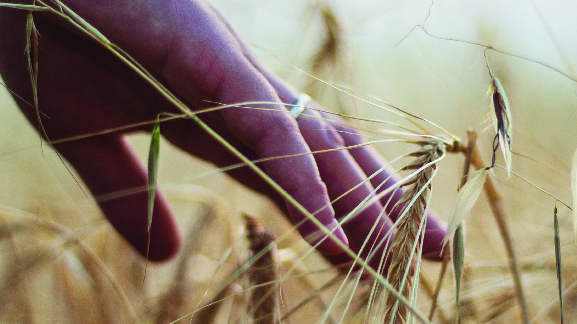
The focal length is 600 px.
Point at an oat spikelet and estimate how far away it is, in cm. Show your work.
Position in the image: (33, 62)
Edges: (29, 11), (40, 130)
Size in pixels = sqrt((40 - 29)^2 + (130 - 11)^2) = 120 px
True size: about 3.9 cm
Distance from the camera = focal length * true size / size in pixels = 600 * 3.9 / 120 = 19.5 cm
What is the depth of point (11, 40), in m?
0.289
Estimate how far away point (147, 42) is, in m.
0.243
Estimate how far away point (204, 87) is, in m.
0.243
